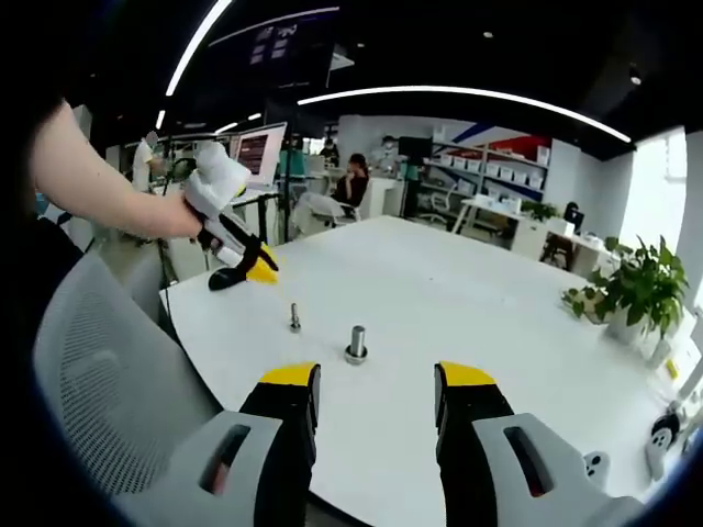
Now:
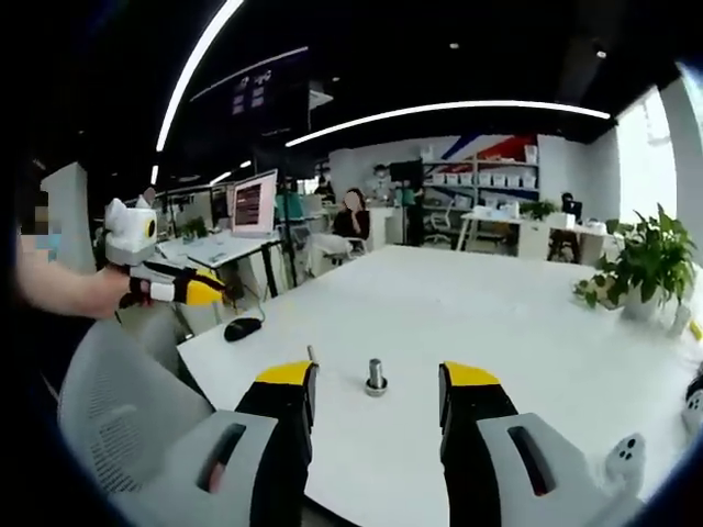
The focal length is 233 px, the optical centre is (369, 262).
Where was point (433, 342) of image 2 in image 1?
[419, 319]
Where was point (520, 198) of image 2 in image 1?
[523, 195]
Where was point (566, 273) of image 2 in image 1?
[557, 279]
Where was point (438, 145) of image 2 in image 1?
[451, 127]
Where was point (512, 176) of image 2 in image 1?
[520, 172]
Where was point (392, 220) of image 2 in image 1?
[392, 192]
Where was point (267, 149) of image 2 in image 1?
[279, 103]
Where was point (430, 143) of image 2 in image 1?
[443, 124]
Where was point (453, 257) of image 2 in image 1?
[450, 240]
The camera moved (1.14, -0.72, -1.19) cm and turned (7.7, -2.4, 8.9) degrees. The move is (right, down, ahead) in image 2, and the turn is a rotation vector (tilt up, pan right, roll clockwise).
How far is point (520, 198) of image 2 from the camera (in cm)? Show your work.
Match in image 1: (523, 195)
Lens distortion: too large to triangulate
Depth ≈ 401.9 cm
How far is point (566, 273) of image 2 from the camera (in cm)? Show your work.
Match in image 1: (557, 279)
Lens distortion: too large to triangulate
Depth ≈ 72.6 cm
